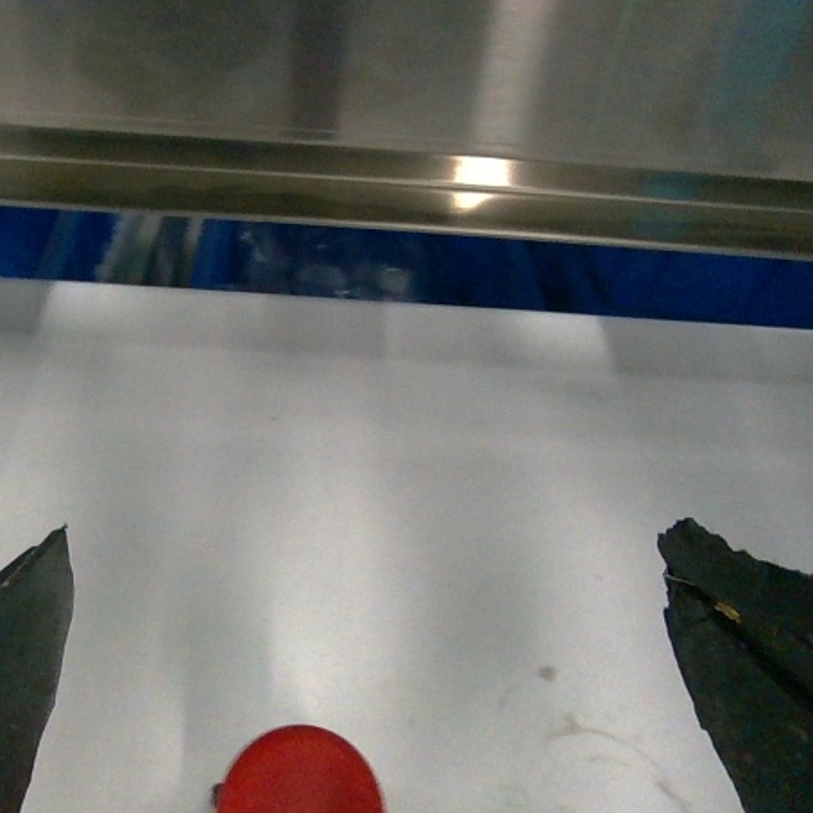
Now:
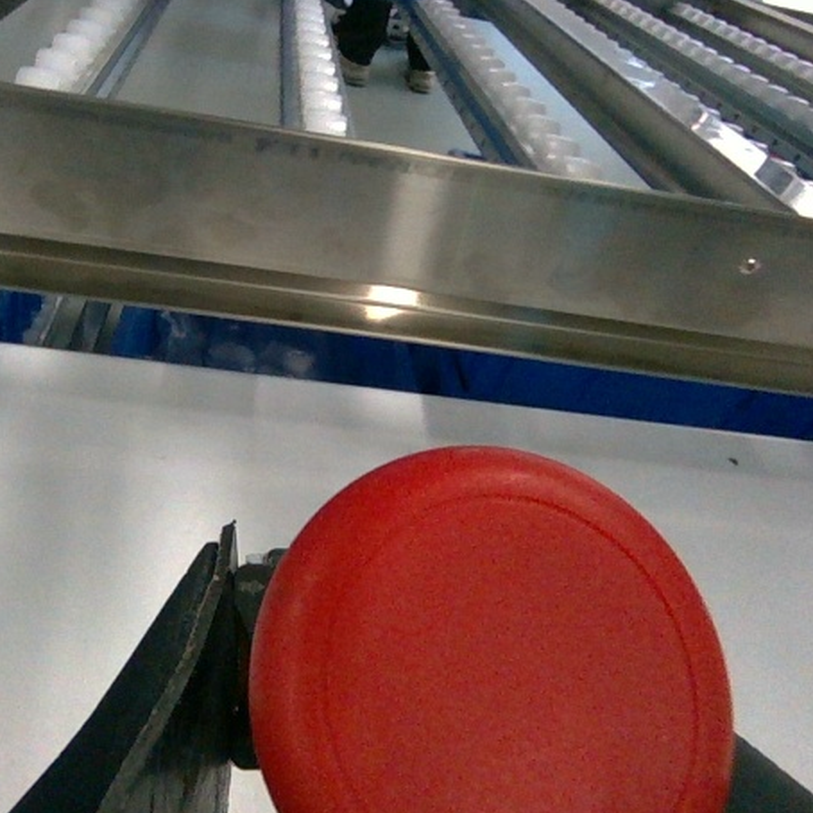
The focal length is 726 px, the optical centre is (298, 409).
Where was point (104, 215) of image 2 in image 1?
[178, 86]
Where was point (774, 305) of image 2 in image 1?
out of view
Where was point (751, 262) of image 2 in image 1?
out of view
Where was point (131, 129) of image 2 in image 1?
out of view
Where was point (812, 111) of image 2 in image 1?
out of view
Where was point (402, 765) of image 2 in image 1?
out of view
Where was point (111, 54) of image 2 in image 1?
out of view
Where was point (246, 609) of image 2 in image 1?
on the gripper
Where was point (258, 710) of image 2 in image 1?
on the gripper
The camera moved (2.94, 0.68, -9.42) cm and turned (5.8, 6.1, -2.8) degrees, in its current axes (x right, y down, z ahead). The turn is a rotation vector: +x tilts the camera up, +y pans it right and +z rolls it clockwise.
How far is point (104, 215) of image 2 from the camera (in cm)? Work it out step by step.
Same point in image 1: (178, 86)
Lens distortion: small
Corrected for the turn = (178, 86) rotated by (-5.8, -6.1, 2.8) degrees = (117, 157)
Disparity in y = 157 - 215 = -58 px
Pixels from centre = 157 - 409 = -252 px
Depth = (focal length * move down - pixels from centre * move ahead) / disparity = (726 * 0.68 - (-252) * (-9.42)) / (-58) = (493.68 - 2373.84) / (-58) = -1880.16 / (-58) = 32.4 cm
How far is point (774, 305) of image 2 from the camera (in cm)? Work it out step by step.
Same point in image 1: out of view, so can't triangulate
Depth by eye ≈ 36.0 cm
